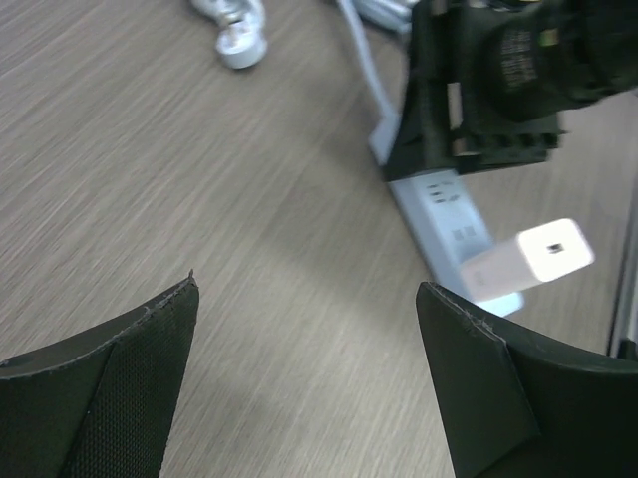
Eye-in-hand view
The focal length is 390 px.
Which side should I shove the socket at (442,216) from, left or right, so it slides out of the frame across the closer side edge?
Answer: Left
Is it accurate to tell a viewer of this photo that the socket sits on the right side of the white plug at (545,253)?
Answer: No
